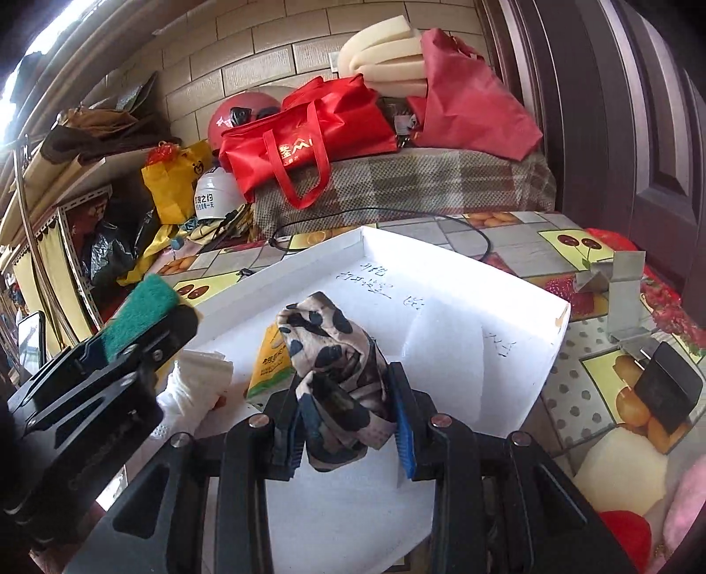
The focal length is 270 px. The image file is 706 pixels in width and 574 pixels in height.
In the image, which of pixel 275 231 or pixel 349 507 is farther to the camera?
pixel 275 231

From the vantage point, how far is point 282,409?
8.5 centimetres

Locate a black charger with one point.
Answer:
(666, 389)

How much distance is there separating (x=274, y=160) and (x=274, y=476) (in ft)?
1.903

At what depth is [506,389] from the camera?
156 mm

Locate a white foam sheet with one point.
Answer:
(446, 348)

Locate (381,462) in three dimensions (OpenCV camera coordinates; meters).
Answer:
(0.018, 0.092, 0.133)

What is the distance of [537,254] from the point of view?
305 mm

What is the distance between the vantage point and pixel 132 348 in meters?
0.084

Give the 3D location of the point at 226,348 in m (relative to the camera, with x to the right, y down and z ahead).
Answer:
(-0.116, 0.046, 0.235)

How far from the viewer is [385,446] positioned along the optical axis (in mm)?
141

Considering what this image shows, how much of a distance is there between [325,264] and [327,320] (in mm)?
204

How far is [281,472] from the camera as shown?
6.4cm

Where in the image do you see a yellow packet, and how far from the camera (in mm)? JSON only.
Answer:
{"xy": [269, 358], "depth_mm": 171}

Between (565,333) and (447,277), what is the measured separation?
0.130m

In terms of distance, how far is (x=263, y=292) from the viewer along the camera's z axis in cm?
26.9

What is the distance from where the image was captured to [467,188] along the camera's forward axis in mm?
509

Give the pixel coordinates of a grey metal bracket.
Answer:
(613, 282)

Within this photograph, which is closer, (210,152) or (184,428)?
(184,428)

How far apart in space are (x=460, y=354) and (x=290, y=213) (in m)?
0.527

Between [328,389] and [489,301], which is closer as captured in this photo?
[328,389]
